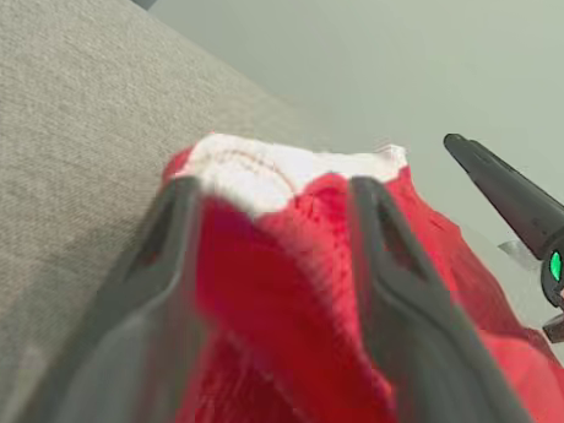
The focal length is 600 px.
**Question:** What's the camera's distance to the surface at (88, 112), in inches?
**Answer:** Approx. 7.3 in

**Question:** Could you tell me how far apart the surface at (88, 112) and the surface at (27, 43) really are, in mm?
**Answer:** Approx. 29 mm

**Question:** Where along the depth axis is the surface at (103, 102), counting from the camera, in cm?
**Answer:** Approx. 19.7 cm

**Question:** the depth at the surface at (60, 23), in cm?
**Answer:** Approx. 20.5 cm

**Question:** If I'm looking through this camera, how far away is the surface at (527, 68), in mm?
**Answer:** Approx. 810 mm

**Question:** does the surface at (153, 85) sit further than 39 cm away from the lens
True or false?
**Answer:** False

